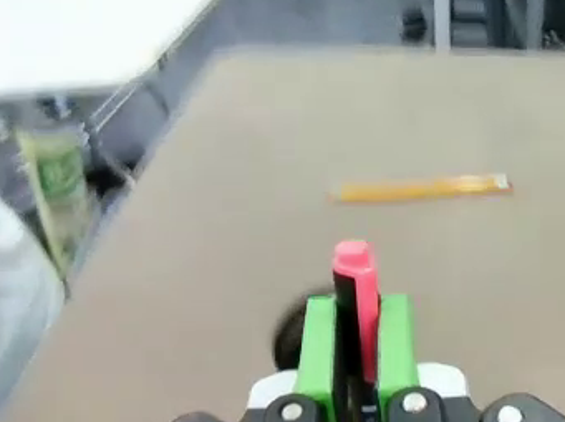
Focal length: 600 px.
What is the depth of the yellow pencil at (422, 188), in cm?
60.4
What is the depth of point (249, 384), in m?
0.44
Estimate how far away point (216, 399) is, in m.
0.43
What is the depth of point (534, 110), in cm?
69.3
